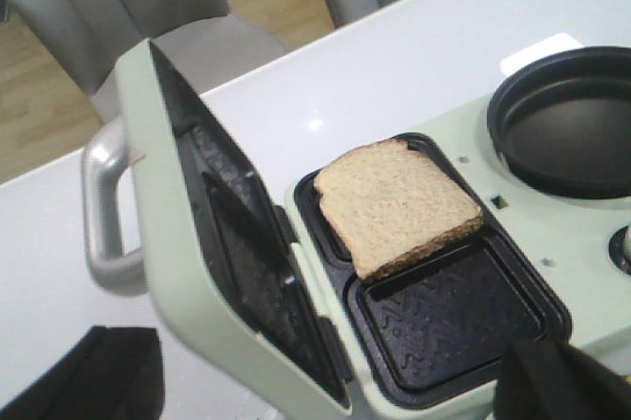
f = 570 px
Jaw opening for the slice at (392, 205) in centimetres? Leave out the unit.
10.0

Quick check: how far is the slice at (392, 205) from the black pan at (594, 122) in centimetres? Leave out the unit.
18.6

